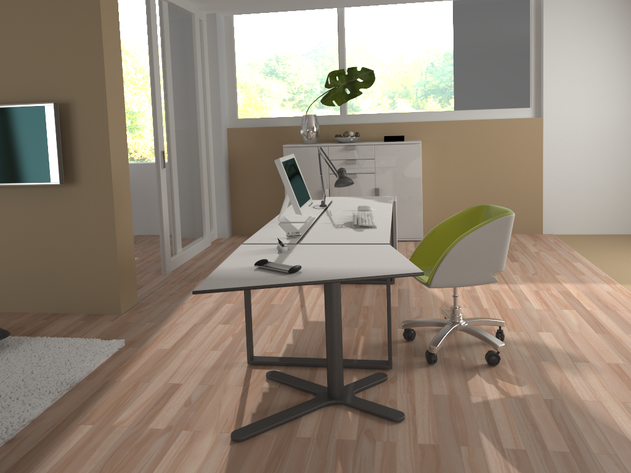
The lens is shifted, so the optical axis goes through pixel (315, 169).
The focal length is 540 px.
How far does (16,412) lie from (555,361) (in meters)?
2.74

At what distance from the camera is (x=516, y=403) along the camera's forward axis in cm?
254

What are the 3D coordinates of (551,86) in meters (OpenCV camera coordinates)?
(2.58, -0.91, 5.92)

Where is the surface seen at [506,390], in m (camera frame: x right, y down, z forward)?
(0.94, 1.08, 2.66)

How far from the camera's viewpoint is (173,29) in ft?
17.3

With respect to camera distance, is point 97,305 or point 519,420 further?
point 97,305

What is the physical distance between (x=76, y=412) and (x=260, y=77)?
456cm

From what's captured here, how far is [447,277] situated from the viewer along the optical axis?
116 inches

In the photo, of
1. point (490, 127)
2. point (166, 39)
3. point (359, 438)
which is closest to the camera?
point (359, 438)

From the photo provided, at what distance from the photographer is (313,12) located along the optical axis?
6349 mm

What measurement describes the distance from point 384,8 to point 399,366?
14.4 ft

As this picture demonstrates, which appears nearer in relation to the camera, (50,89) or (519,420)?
(519,420)

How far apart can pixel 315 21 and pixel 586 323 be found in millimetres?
4327

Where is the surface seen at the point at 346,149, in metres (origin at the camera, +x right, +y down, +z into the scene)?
(0.34, -0.21, 5.91)

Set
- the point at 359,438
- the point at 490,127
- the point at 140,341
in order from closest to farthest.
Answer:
the point at 359,438 < the point at 140,341 < the point at 490,127

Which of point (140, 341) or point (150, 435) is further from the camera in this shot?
point (140, 341)

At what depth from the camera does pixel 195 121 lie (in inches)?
227

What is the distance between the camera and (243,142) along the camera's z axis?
6.51m

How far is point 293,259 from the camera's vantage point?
258 centimetres

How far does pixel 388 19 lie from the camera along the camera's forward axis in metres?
6.23

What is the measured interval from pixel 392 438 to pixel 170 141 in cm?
361

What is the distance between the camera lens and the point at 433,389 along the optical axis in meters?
2.69

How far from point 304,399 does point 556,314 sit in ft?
6.40
